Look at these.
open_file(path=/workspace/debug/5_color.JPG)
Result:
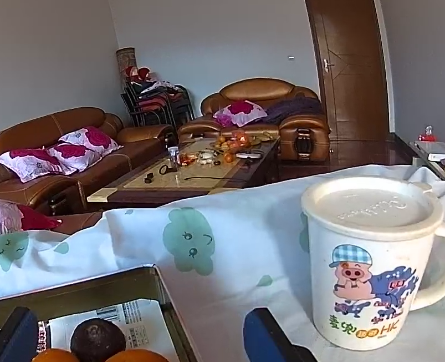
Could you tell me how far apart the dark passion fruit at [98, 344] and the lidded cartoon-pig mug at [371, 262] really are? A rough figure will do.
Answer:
The estimated distance from the lidded cartoon-pig mug at [371, 262] to the dark passion fruit at [98, 344] is 0.2 m.
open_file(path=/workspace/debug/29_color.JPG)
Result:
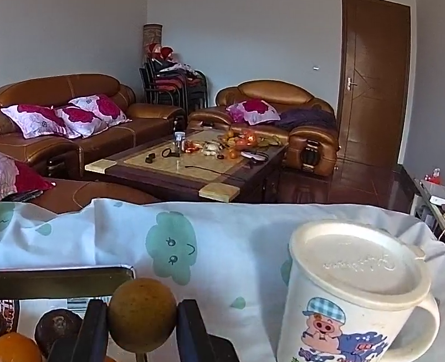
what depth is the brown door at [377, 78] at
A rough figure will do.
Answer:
The camera depth at the brown door at [377, 78] is 3.8 m.
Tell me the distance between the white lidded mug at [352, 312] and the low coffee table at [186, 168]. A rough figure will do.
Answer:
Between the white lidded mug at [352, 312] and the low coffee table at [186, 168], the distance is 1.6 m.
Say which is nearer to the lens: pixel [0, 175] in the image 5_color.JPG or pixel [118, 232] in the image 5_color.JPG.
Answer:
Depth-wise, of pixel [0, 175] in the image 5_color.JPG and pixel [118, 232] in the image 5_color.JPG, the nearer is pixel [118, 232] in the image 5_color.JPG.
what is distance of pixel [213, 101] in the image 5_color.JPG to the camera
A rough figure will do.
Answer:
The range from the camera to pixel [213, 101] in the image 5_color.JPG is 3.9 m.
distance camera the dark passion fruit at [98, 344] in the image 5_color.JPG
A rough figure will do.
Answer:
The distance between the lens and the dark passion fruit at [98, 344] in the image 5_color.JPG is 0.2 m.
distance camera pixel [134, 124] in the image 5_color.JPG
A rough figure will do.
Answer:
The distance between the lens and pixel [134, 124] in the image 5_color.JPG is 4.2 m.
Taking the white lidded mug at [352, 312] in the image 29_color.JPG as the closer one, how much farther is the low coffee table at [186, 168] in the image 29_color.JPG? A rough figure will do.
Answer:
The difference in camera distance, the low coffee table at [186, 168] in the image 29_color.JPG minus the white lidded mug at [352, 312] in the image 29_color.JPG, is 1.5 m.
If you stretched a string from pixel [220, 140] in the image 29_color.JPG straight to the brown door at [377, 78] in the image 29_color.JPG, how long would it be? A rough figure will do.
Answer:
The 3D distance between pixel [220, 140] in the image 29_color.JPG and the brown door at [377, 78] in the image 29_color.JPG comes to 2.8 m.
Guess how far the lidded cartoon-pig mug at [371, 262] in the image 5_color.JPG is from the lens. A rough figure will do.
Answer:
The camera is separated from the lidded cartoon-pig mug at [371, 262] in the image 5_color.JPG by 0.2 m.
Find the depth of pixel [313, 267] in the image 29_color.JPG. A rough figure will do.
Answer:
The distance from the camera to pixel [313, 267] in the image 29_color.JPG comes out to 0.2 m.
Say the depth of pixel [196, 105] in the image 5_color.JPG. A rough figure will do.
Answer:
Along the camera's viewing axis, pixel [196, 105] in the image 5_color.JPG is 4.4 m out.
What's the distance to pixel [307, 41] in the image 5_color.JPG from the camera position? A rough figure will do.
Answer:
The distance from the camera to pixel [307, 41] in the image 5_color.JPG comes out to 3.9 m.
